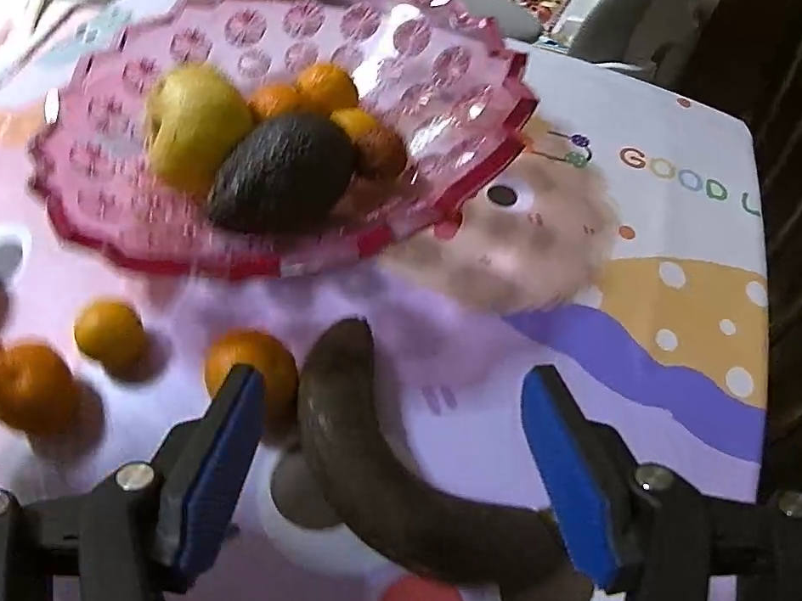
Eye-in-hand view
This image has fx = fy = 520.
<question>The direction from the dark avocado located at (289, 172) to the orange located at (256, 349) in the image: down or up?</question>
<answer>down</answer>
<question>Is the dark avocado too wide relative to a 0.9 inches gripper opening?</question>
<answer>yes</answer>
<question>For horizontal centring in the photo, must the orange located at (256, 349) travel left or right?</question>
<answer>right</answer>
